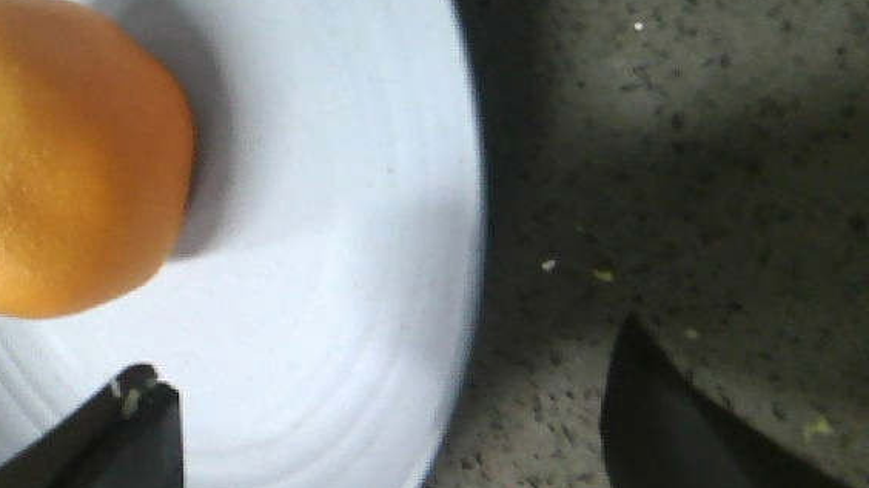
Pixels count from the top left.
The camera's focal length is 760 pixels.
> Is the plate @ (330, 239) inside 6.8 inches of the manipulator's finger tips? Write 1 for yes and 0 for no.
1
